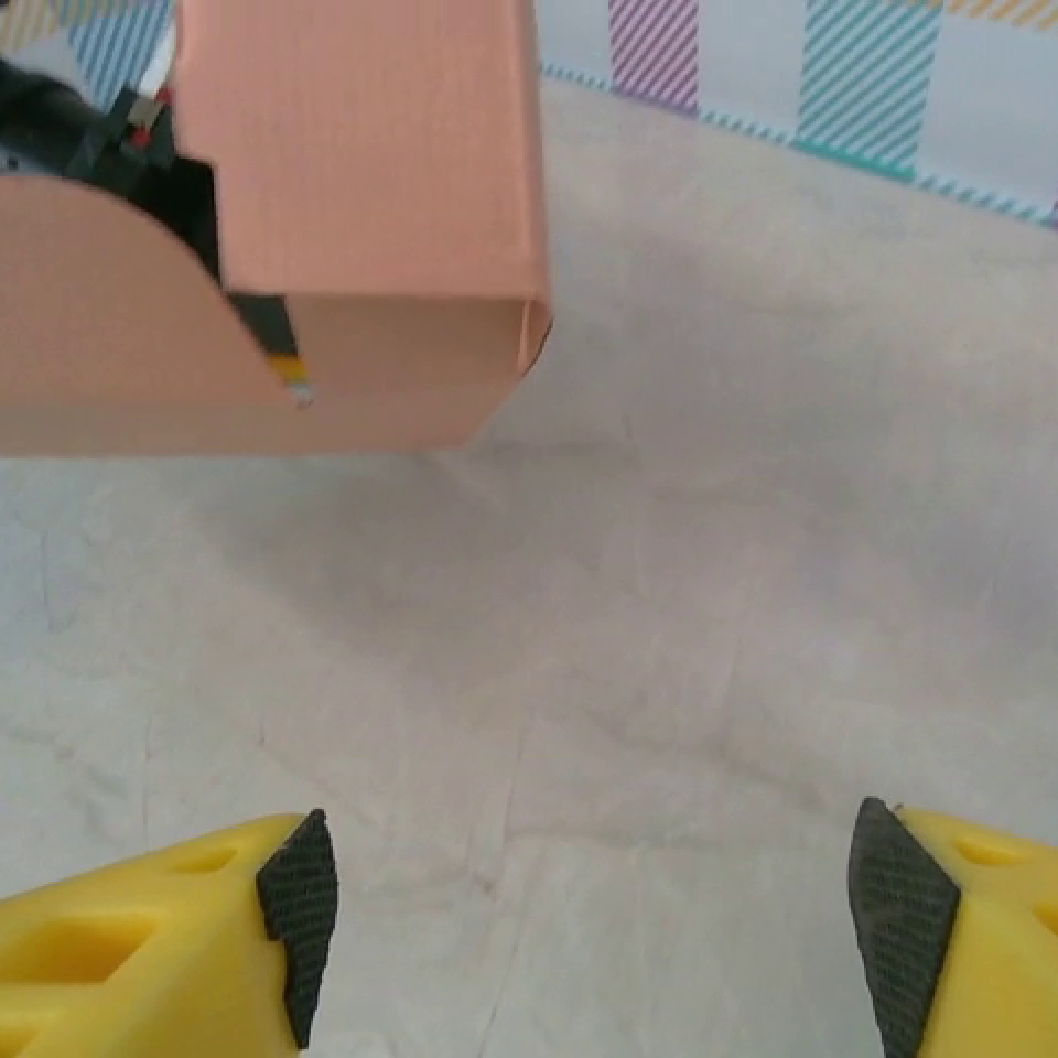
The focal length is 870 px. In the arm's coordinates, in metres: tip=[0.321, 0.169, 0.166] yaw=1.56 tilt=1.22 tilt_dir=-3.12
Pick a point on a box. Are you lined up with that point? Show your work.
Box: at (362, 155)
Going straight down, the gripper lands: below the image
Error right in the image ≈ -0.025 m
Error up in the image ≈ 0.067 m
Image right, in the arm's axes = (cos(yaw), sin(yaw)) = (cos(1.56), sin(1.56)) = (0.011, 1.000)
Image up, in the arm's axes = (-sin(yaw), cos(yaw)) = (-1.000, 0.011)
Move = error right × image right + error up × image up = -0.025 × (0.011, 1.000) + 0.067 × (-1.000, 0.011) = (-0.067, -0.024) m
Goal = tip + move = (0.321, 0.169) + (-0.067, -0.024) = (0.254, 0.145) m
Length of the move = √((-0.067)² + (-0.024)²) = 0.071 m
Lined up (within 0.02 m)? 0.071 ≥ 0.02, so no
